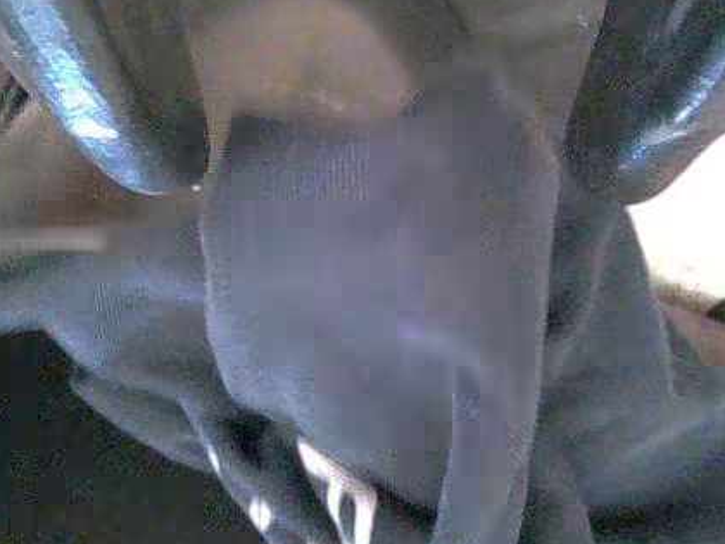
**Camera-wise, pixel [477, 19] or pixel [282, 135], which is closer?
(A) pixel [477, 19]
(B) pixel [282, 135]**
(B)

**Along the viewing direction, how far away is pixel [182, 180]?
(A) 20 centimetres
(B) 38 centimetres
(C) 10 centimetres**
(C)

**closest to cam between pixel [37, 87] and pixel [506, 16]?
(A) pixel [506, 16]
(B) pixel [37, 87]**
(B)

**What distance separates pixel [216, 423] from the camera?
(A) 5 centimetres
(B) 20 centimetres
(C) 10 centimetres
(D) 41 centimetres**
(B)

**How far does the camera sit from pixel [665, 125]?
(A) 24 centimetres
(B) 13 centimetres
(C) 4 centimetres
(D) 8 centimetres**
(D)

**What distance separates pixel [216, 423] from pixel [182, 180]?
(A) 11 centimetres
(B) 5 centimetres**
(A)

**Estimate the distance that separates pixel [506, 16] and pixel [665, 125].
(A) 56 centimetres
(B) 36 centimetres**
(B)

